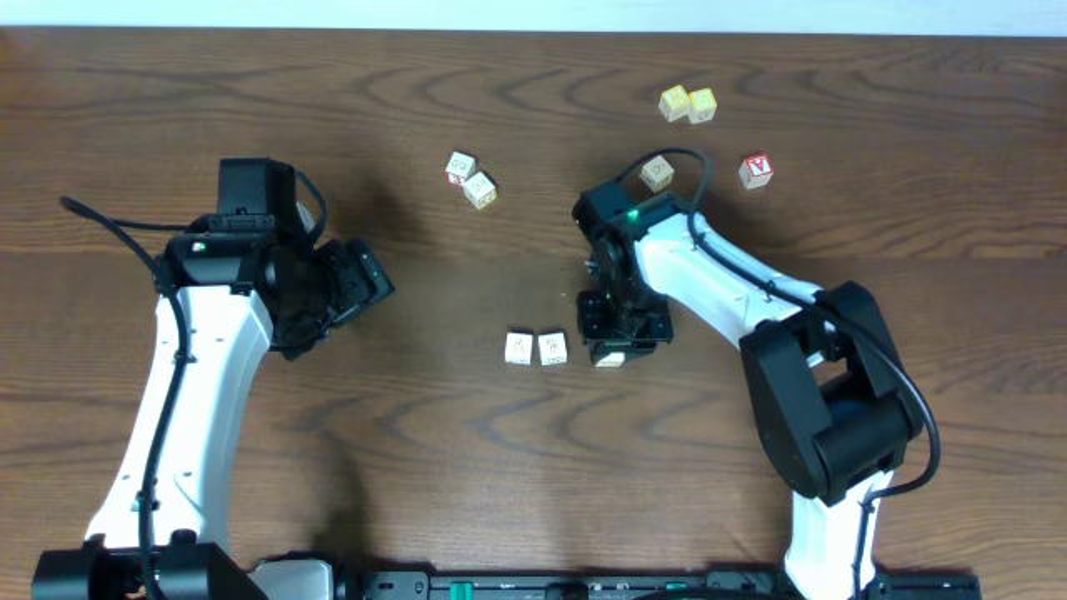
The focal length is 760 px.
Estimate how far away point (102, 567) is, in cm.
42.2
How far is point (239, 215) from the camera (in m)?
0.593
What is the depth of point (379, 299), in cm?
71.6
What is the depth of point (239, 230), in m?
0.591
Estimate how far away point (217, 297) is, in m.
0.506
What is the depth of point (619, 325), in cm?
81.3
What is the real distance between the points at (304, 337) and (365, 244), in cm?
10.5
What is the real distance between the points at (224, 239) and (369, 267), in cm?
19.2
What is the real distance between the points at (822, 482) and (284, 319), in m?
0.440
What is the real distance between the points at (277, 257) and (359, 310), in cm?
16.8
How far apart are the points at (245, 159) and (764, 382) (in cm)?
42.5
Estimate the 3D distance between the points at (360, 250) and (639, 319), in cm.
29.2
